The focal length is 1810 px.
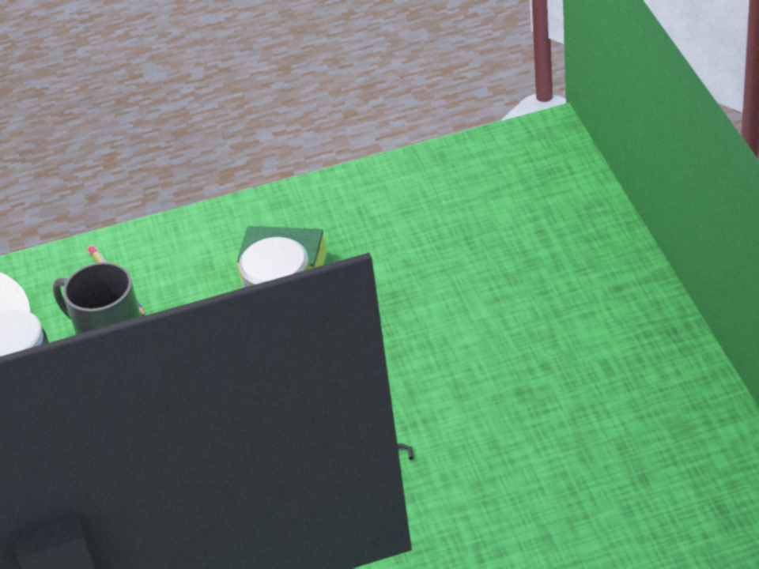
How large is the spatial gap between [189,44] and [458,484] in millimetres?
2296

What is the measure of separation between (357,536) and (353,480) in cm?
7.8

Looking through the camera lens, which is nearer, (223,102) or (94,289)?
(94,289)

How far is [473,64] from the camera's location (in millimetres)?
3795

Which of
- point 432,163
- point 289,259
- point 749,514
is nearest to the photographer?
point 749,514

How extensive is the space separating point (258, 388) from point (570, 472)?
1.587ft

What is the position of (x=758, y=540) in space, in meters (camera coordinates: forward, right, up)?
(1.735, 0.364, -0.247)

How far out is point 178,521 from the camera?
1.520 metres

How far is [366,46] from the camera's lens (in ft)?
12.713

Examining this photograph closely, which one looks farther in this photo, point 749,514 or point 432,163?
point 432,163

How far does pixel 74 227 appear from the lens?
11.635 ft

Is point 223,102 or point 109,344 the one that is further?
point 223,102

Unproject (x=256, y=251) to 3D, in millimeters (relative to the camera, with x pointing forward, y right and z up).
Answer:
(1931, -132, 35)

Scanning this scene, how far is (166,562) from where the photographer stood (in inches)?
61.07

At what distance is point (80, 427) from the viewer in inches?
55.58

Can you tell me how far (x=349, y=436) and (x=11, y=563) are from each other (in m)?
0.299

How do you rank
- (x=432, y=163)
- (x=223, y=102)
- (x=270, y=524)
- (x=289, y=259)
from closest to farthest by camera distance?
(x=270, y=524) → (x=289, y=259) → (x=432, y=163) → (x=223, y=102)

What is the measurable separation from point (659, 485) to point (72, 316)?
0.645 m

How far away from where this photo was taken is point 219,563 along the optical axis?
5.161ft

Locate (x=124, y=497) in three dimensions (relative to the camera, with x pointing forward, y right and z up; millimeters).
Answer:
(1481, -209, -175)

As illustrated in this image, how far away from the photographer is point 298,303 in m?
1.393

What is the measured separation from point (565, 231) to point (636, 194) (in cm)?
9.1

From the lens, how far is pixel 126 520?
4.921 feet
